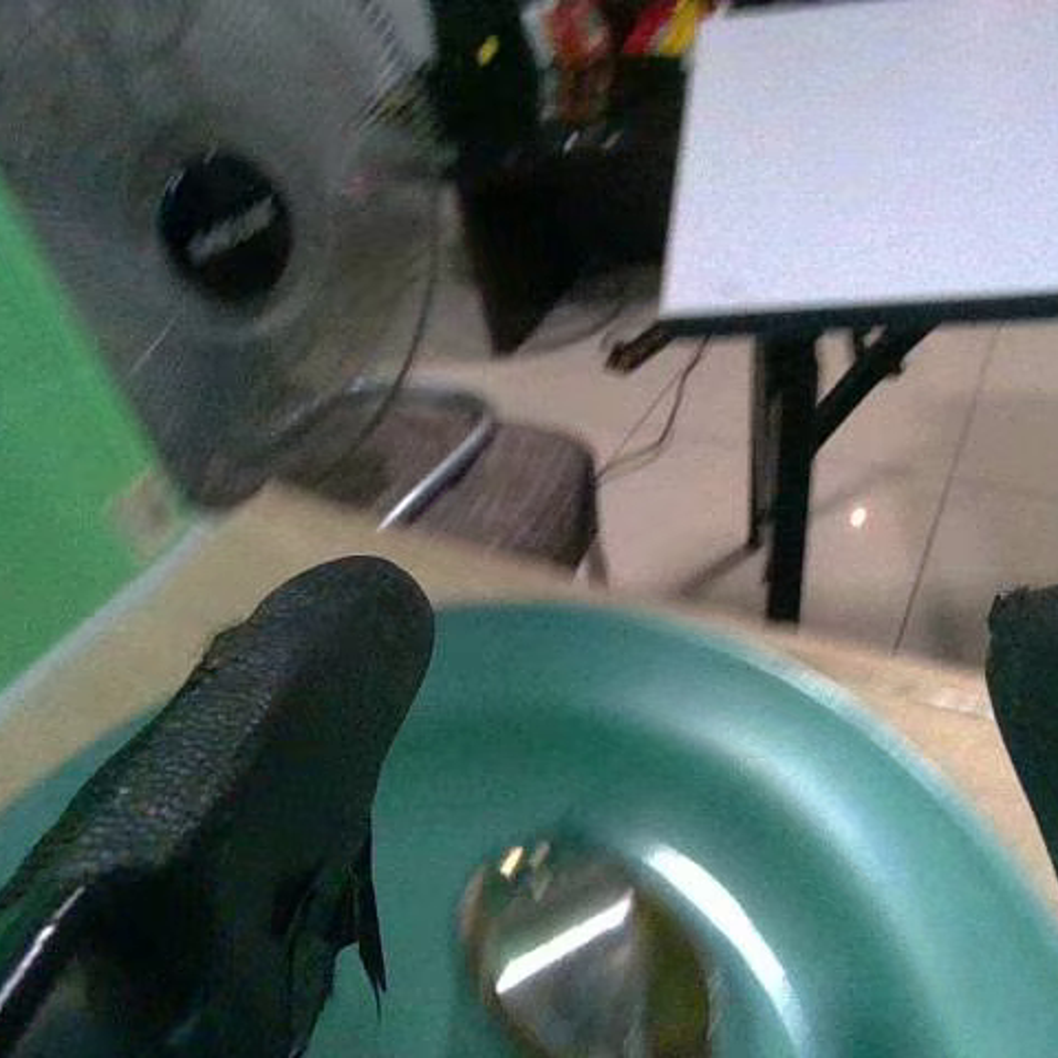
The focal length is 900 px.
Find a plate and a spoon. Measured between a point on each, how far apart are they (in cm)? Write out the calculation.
Plate: at (860, 915), depth ≈ 17.1 cm
Spoon: at (587, 968), depth ≈ 16.4 cm
Gap across the image ≈ 5.2 cm
Depth gap = 17.1 - 16.4 = 0.7 cm
Distance = √(gap across the image² + depth gap²) = √(5.2² + 0.7²) = 5.2 cm
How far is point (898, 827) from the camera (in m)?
0.17
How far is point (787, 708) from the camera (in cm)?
19.6
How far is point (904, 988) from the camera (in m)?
0.16
